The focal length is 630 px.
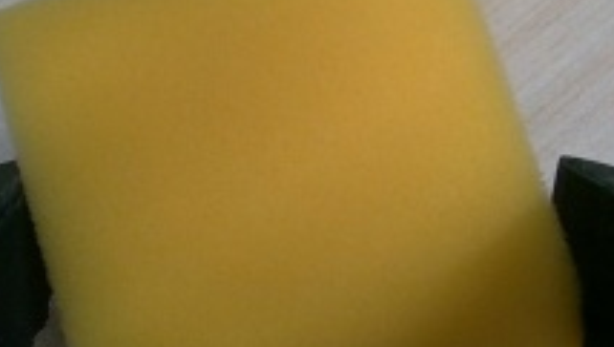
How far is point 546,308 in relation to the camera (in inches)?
3.32

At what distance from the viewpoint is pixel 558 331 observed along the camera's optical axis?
8.5 centimetres

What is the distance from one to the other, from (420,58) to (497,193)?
20 mm

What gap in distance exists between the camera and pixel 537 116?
127mm

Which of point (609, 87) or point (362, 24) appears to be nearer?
point (362, 24)

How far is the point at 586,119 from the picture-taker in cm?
12.9

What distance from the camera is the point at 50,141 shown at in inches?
2.95

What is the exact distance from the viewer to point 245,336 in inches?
2.99

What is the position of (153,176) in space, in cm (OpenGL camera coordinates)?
(-1.9, 0.0, -7.6)

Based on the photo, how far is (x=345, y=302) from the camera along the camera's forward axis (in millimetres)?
78

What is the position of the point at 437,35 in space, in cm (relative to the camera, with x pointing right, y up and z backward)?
(1.9, 2.1, -9.5)

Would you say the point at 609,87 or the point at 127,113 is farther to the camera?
the point at 609,87

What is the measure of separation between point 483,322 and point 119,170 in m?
0.049

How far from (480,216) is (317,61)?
0.095 ft

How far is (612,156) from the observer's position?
0.422ft

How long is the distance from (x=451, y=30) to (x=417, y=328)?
4.5 centimetres

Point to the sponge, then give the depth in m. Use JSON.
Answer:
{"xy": [282, 193], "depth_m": 0.078}
